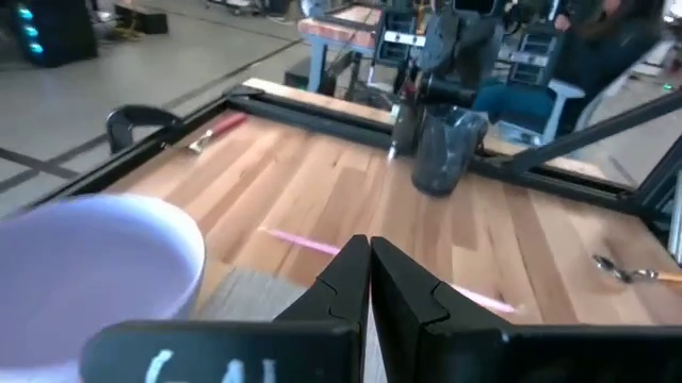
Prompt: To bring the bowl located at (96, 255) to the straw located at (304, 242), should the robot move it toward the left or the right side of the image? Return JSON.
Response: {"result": "right"}

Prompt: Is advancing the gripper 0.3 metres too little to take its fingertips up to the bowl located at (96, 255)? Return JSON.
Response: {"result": false}

